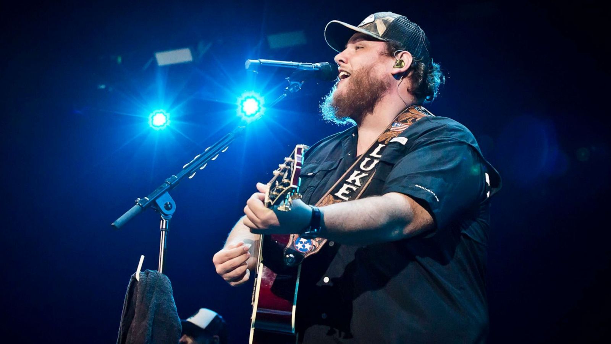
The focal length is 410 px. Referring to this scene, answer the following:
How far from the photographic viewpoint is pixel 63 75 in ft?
16.9

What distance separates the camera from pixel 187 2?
5.17 metres

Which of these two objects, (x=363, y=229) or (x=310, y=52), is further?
(x=310, y=52)

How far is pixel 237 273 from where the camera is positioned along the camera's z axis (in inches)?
87.0

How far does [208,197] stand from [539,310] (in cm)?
406

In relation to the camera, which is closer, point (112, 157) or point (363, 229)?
point (363, 229)

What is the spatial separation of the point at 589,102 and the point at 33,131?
619 centimetres

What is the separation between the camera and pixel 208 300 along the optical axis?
18.3ft

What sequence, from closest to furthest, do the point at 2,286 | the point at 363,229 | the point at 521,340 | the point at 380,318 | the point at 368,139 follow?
the point at 363,229
the point at 380,318
the point at 368,139
the point at 521,340
the point at 2,286

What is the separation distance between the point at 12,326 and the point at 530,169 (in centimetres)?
610

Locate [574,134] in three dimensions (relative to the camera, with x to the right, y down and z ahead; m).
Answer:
(2.67, -0.37, 4.10)

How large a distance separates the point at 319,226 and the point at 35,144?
4945 millimetres

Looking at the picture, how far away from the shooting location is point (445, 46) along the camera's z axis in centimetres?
463

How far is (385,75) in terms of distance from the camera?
8.99ft

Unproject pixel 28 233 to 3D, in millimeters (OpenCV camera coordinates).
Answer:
(-3371, 749, 5023)

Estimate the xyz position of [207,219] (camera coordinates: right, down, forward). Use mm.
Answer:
(-1347, 657, 5664)

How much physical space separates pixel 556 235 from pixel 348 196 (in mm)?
2915

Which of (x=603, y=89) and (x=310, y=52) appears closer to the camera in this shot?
(x=603, y=89)

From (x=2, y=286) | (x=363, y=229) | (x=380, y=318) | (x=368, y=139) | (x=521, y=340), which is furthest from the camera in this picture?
(x=2, y=286)

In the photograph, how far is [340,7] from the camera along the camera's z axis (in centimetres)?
504

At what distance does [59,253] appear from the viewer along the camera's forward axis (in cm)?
513

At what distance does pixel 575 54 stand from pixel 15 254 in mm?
6611

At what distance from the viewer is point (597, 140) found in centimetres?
401
